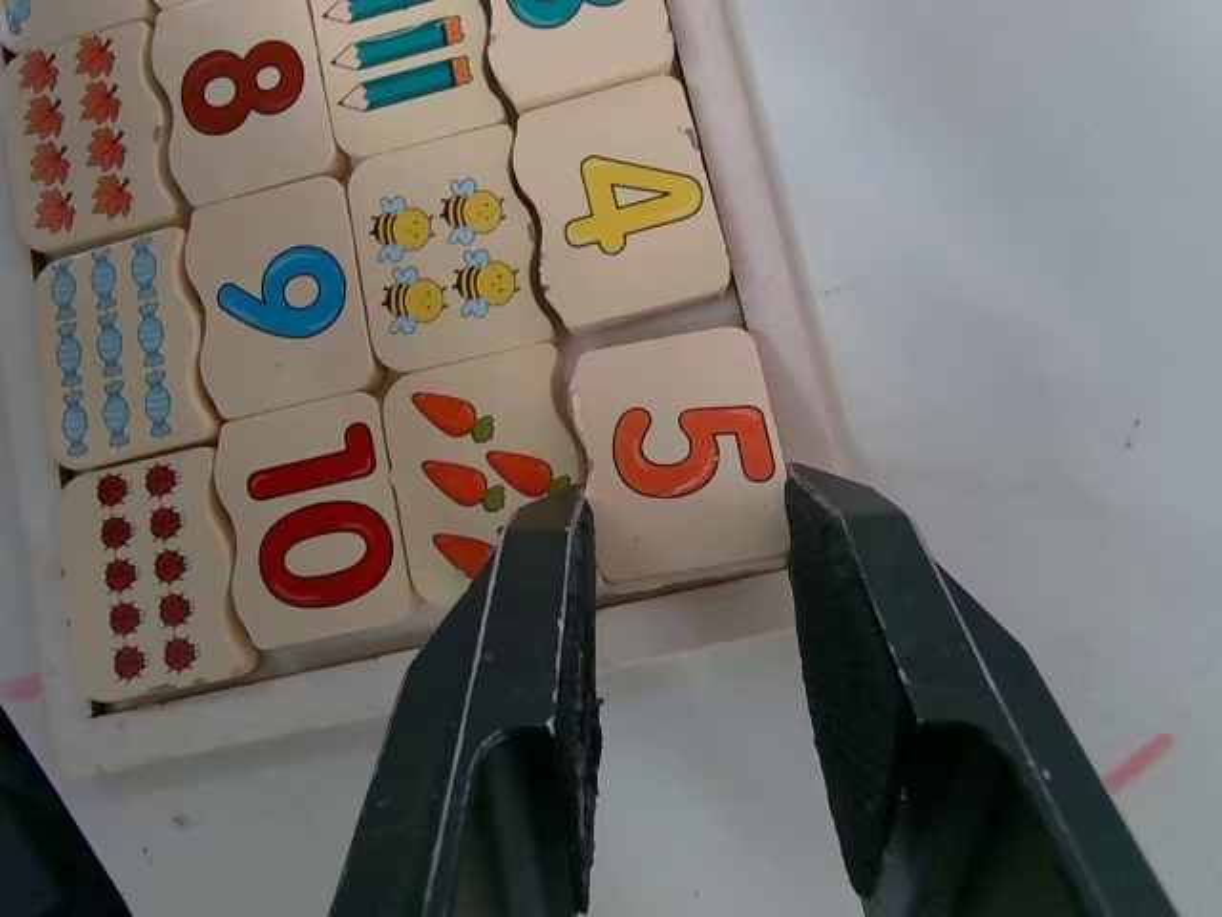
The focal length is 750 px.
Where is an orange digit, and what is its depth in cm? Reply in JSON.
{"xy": [669, 482], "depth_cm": 10.1}
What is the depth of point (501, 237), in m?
0.116
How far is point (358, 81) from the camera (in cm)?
12.1
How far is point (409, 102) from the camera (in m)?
0.119
